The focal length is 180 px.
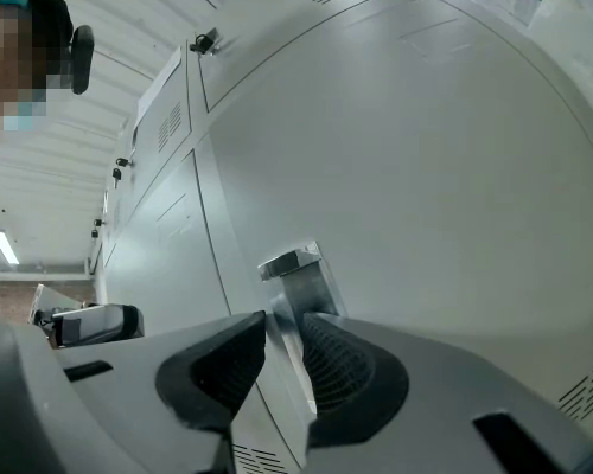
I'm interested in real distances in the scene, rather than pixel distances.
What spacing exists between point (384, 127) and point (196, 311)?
0.202m

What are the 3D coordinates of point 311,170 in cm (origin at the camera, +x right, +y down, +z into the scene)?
(0.9, -4.0, 10.4)

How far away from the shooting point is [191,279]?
5.96 inches

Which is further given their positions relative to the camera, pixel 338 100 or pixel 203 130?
pixel 203 130

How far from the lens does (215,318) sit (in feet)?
0.445

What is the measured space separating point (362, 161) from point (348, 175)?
0.011m

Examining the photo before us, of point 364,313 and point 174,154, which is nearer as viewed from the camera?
point 364,313

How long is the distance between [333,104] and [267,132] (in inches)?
2.03

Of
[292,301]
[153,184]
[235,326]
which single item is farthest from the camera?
[153,184]

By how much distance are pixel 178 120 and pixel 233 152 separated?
156mm

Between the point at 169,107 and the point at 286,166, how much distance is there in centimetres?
29.1

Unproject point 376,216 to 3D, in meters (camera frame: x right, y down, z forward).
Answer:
(0.041, -0.010, 0.088)

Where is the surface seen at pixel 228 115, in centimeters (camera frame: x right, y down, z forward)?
(-6.4, -11.6, 14.3)

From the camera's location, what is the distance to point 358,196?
9.2cm

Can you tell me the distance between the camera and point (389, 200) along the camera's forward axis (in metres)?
0.085

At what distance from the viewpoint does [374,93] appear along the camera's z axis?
88 mm

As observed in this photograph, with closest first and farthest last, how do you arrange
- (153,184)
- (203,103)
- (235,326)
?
(235,326) → (203,103) → (153,184)

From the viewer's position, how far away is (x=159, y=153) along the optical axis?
21.1 cm

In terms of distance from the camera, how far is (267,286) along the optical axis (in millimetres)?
118

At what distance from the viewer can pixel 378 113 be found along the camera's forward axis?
8.7 centimetres

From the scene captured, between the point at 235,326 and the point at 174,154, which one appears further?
the point at 174,154

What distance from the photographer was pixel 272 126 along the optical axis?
11.9cm

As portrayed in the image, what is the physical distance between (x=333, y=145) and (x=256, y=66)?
13.3 centimetres
